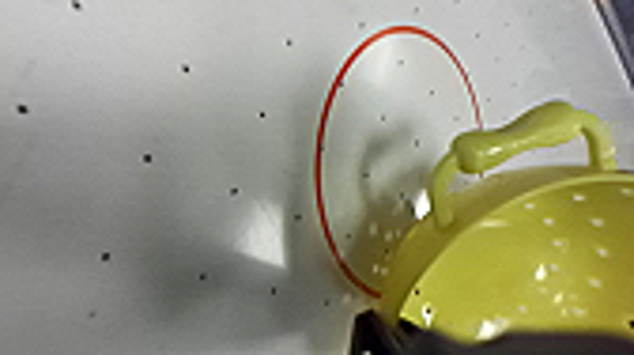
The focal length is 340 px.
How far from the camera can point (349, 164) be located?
0.134 m

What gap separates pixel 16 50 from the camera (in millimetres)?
74

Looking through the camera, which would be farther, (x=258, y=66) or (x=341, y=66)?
(x=341, y=66)

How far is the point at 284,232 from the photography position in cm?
11.7

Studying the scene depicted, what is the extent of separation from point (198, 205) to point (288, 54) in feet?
0.193

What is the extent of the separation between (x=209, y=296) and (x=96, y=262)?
0.104 ft

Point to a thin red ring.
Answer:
(398, 152)

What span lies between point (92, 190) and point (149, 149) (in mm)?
17

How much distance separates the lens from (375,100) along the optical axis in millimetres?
143

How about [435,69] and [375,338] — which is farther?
[435,69]

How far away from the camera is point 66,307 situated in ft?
0.262

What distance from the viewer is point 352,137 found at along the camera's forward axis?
0.135 m

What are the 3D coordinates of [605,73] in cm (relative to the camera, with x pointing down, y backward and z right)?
(-10.4, -34.1, 28.8)

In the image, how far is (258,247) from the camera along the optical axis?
0.111 meters

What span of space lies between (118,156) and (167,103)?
1.9cm

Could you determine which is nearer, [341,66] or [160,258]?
[160,258]

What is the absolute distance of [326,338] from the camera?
0.422 ft

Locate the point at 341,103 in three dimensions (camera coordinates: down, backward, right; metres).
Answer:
(-0.028, -0.132, 0.009)
